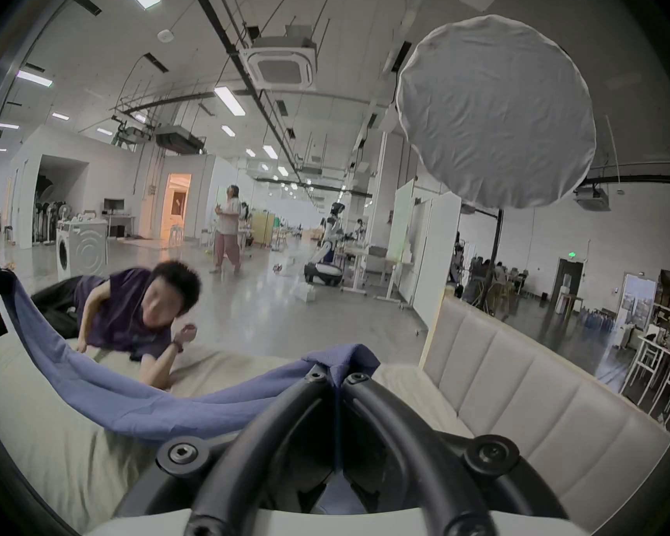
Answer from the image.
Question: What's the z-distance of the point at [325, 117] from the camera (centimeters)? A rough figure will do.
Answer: I'd say 580 centimeters.

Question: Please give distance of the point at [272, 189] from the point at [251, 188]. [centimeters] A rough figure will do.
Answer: Estimated: 74 centimeters.

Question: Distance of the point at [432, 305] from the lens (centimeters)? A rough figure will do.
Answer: Estimated at 255 centimeters.

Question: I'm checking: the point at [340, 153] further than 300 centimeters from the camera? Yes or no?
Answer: Yes

